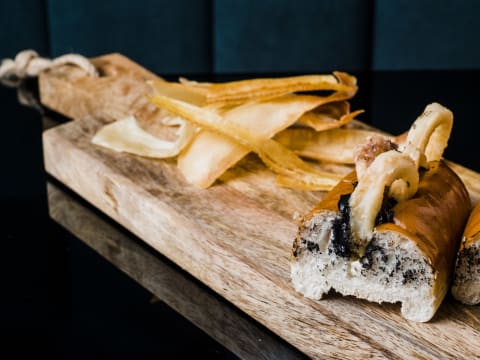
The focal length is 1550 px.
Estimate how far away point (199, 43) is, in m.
1.119
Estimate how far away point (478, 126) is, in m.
0.972
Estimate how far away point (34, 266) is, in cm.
77.7
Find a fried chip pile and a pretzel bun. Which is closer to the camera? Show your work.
Fried chip pile: pixel (249, 128), depth ≈ 84.5 cm
Pretzel bun: pixel (389, 249), depth ≈ 69.8 cm
Compare the depths: 69.8 < 84.5
Closer: pretzel bun
